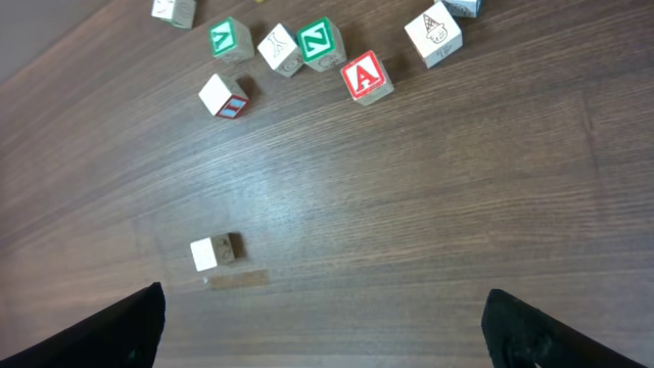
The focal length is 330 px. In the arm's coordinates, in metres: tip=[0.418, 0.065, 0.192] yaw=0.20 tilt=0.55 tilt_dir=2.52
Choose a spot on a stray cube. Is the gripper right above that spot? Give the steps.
Stray cube: pixel (319, 36)
Going straight down, the gripper lands at: (415, 218)
Error right in the image: about -0.076 m
Error up in the image: about 0.151 m
Image right, in the arm's axes = (cos(yaw), sin(yaw)) = (cos(0.20), sin(0.20)) = (0.980, 0.199)
Image up, in the arm's axes = (-sin(yaw), cos(yaw)) = (-0.199, 0.980)
Move = error right * image right + error up * image up = -0.076 * (0.980, 0.199) + 0.151 * (-0.199, 0.980) = (-0.105, 0.133) m
Target = tip + move = (0.418, 0.065) + (-0.105, 0.133) = (0.313, 0.198) m
Distance to move = sqrt((-0.105)^2 + 0.133^2) = 0.169 m
Lined up (within 0.02 m)? 0.169 >= 0.02, so no
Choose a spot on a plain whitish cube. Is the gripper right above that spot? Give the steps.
Plain whitish cube: pixel (432, 30)
Going straight down, the gripper lands at: (415, 218)
Error right in the image: about 0.014 m
Error up in the image: about 0.142 m
Image right, in the arm's axes = (cos(yaw), sin(yaw)) = (cos(0.20), sin(0.20)) = (0.980, 0.199)
Image up, in the arm's axes = (-sin(yaw), cos(yaw)) = (-0.199, 0.980)
Move = error right * image right + error up * image up = 0.014 * (0.980, 0.199) + 0.142 * (-0.199, 0.980) = (-0.015, 0.142) m
Target = tip + move = (0.418, 0.065) + (-0.015, 0.142) = (0.403, 0.207) m
Distance to move = sqrt((-0.015)^2 + 0.142^2) = 0.143 m
Lined up (within 0.02 m)? 0.143 >= 0.02, so no
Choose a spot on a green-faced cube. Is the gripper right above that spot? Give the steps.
Green-faced cube: pixel (230, 37)
Going straight down, the gripper lands at: (415, 218)
Error right in the image: about -0.170 m
Error up in the image: about 0.165 m
Image right, in the arm's axes = (cos(yaw), sin(yaw)) = (cos(0.20), sin(0.20)) = (0.980, 0.199)
Image up, in the arm's axes = (-sin(yaw), cos(yaw)) = (-0.199, 0.980)
Move = error right * image right + error up * image up = -0.170 * (0.980, 0.199) + 0.165 * (-0.199, 0.980) = (-0.199, 0.128) m
Target = tip + move = (0.418, 0.065) + (-0.199, 0.128) = (0.219, 0.193) m
Distance to move = sqrt((-0.199)^2 + 0.128^2) = 0.237 m
Lined up (within 0.02 m)? 0.237 >= 0.02, so no
